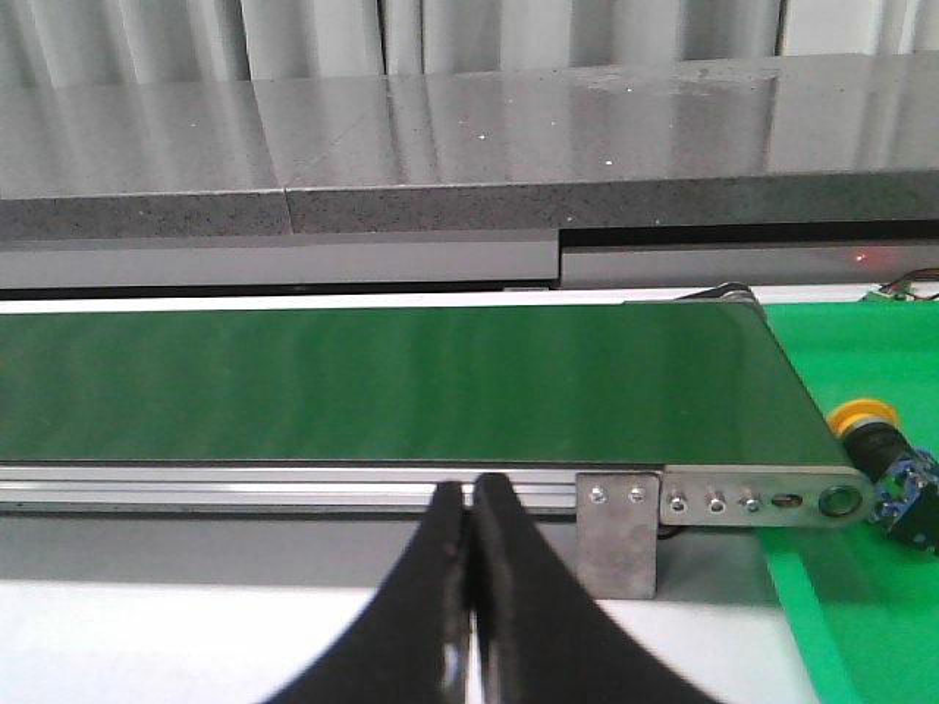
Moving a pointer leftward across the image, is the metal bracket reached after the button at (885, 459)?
yes

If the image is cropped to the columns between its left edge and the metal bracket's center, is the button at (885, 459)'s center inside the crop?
no

